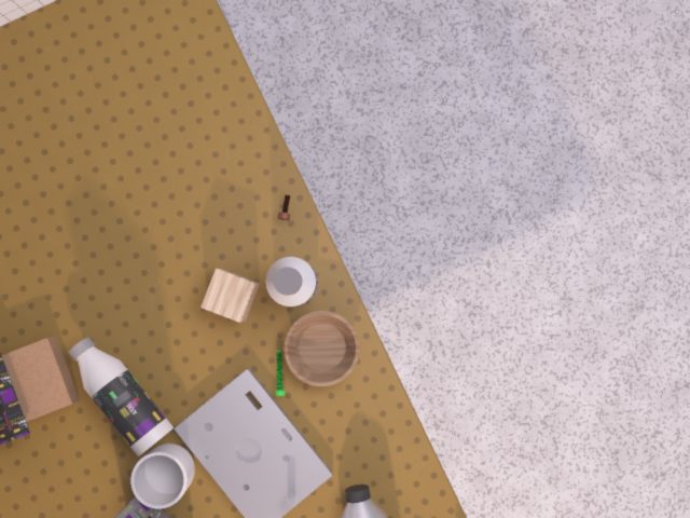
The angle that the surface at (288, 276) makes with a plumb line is 90°.
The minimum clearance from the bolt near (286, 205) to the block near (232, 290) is 3 inches.
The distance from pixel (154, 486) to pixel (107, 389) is 6 inches.
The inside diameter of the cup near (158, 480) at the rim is 2 inches.
